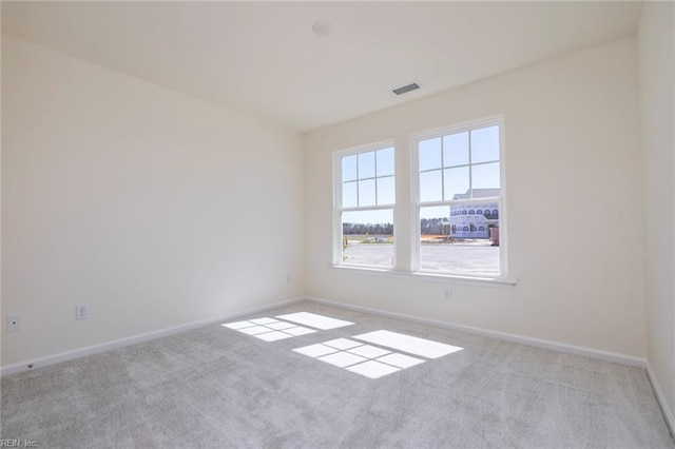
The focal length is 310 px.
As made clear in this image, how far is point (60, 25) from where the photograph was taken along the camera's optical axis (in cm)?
230

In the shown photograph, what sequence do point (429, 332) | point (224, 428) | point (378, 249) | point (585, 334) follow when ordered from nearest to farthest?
point (224, 428) < point (585, 334) < point (429, 332) < point (378, 249)

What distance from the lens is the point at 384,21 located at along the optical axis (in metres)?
2.29

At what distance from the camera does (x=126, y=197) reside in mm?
3020

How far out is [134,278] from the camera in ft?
10.0

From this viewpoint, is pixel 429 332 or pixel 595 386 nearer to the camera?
pixel 595 386

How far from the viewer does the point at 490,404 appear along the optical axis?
193cm

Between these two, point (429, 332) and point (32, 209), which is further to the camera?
point (429, 332)

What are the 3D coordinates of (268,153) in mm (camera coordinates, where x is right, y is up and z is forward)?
(-966, 995, 4367)

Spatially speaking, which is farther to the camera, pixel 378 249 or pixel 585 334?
pixel 378 249

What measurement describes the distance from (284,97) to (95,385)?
3118 mm

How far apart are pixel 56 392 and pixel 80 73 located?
258 centimetres

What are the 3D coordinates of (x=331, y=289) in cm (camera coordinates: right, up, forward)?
(-8, -93, 450)

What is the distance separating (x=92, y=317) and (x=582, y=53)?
191 inches

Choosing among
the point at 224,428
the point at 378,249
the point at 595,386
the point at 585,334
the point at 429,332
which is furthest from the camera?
the point at 378,249

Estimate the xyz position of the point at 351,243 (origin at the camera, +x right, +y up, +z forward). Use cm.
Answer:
(20, -28, 448)

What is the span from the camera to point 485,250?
3254 mm

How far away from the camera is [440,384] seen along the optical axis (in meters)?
2.19

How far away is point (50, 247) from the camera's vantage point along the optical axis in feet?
8.49

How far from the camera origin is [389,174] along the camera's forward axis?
402cm

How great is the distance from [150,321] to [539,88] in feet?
14.3

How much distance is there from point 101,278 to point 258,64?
243 cm

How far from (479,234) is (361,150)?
1905 mm
